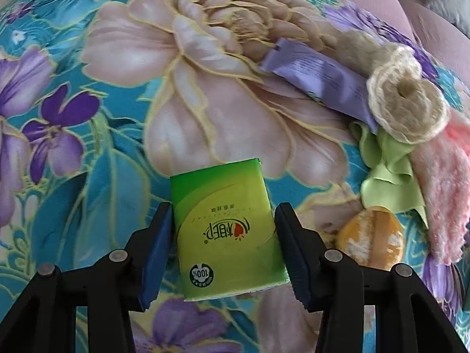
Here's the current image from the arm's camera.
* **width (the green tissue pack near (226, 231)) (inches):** 2
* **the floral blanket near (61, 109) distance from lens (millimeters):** 150
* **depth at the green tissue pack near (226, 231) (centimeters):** 11
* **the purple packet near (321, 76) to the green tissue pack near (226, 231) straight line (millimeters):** 130
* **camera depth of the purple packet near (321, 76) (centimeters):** 17
